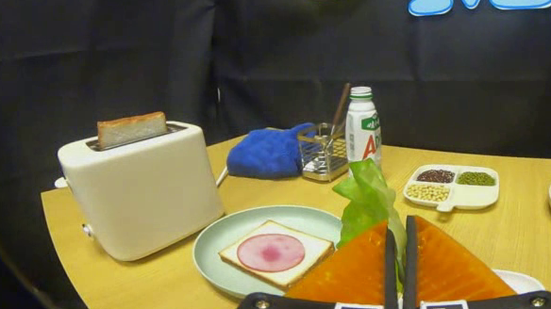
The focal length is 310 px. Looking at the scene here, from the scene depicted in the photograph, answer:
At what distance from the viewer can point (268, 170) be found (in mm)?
630

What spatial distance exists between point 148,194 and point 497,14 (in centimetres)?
72.7

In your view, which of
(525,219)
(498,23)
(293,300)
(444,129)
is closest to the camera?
(293,300)

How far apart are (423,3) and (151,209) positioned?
2.312 feet

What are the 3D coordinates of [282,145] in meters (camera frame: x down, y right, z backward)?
(-0.021, 0.015, -0.645)

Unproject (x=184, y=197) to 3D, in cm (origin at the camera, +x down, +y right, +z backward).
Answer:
(7.1, -13.3, -42.3)

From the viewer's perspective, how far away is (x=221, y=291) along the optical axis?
1.064 feet

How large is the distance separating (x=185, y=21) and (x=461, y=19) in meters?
0.98

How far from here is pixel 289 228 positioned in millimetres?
413

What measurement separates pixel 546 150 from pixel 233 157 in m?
0.69

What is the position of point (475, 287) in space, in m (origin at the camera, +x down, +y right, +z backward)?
(0.053, 0.056, -0.076)

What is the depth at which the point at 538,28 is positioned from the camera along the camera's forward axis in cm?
39.4

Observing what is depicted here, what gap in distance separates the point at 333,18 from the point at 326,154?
44.7 centimetres

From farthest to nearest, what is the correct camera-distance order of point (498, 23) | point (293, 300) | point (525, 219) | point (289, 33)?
point (289, 33)
point (498, 23)
point (525, 219)
point (293, 300)

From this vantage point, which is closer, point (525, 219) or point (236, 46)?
point (525, 219)

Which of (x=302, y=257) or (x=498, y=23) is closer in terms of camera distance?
(x=302, y=257)

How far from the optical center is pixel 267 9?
906 millimetres

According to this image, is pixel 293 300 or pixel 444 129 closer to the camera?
pixel 293 300

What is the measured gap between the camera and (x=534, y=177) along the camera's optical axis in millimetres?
416

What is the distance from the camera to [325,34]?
778mm

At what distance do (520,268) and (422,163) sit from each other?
1.290 feet

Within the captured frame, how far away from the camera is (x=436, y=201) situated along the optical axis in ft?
1.39

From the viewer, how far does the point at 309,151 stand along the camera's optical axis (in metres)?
0.61
